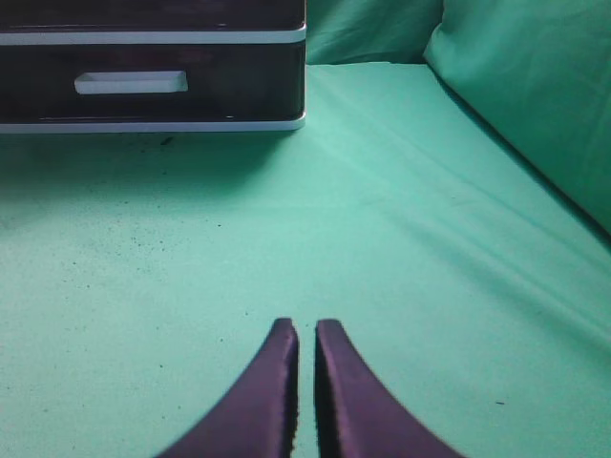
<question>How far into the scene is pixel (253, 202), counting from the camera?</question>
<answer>0.412 metres.</answer>
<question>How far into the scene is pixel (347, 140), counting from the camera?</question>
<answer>0.500 metres.</answer>
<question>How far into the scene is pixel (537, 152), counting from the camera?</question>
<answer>0.459 metres.</answer>
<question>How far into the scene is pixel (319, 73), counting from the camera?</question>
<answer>0.643 metres.</answer>
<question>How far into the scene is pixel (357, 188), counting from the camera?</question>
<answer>0.430 metres.</answer>
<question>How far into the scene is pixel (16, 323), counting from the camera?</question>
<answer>0.310 metres.</answer>
